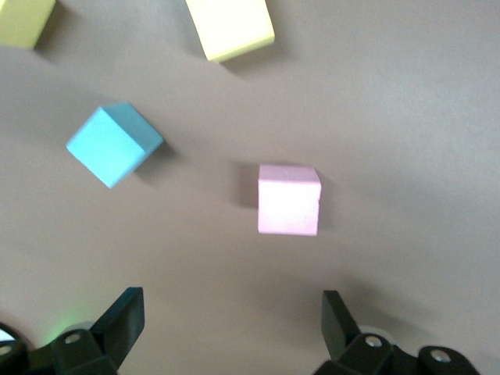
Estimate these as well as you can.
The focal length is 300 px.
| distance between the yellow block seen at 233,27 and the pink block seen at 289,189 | 15.9 centimetres. |
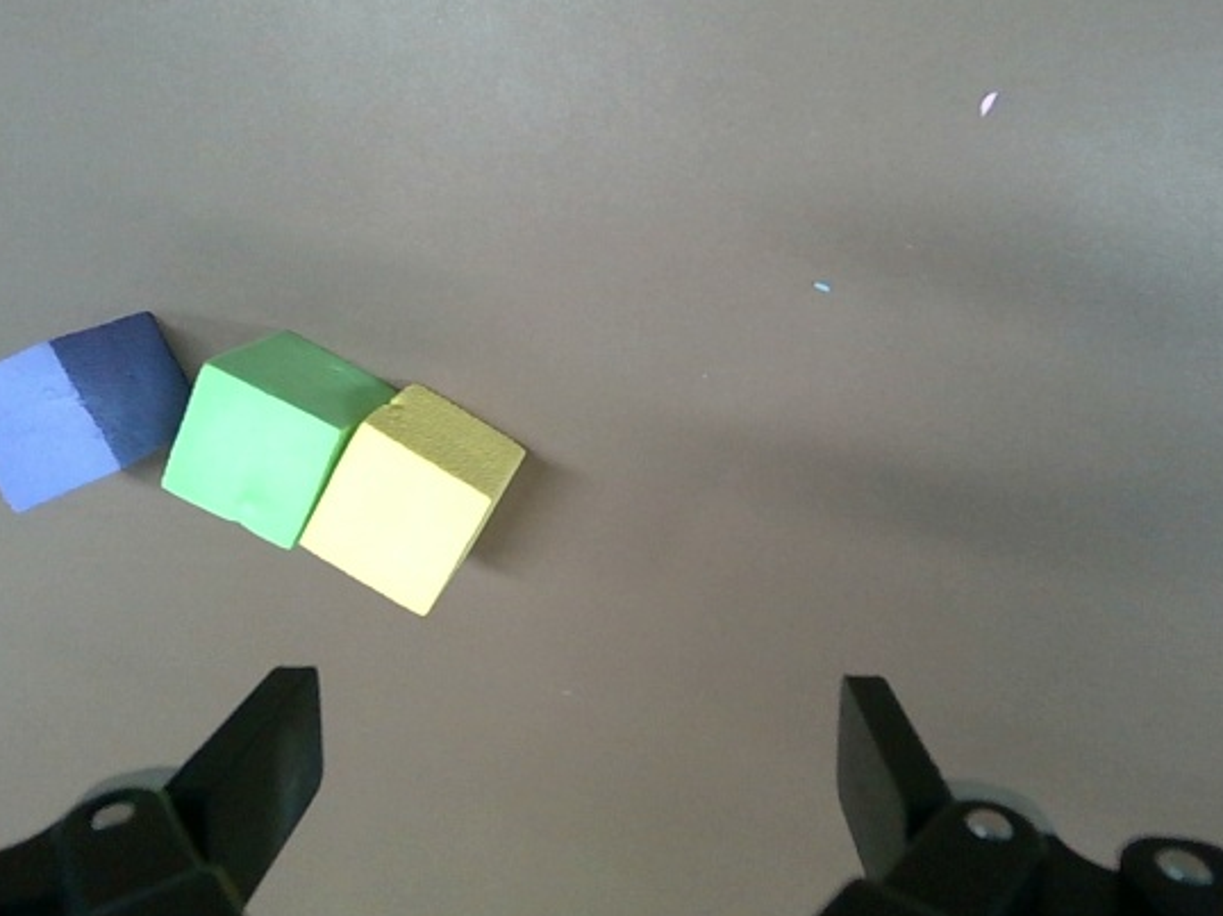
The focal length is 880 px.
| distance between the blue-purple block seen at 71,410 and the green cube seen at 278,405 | 9.0 centimetres. |
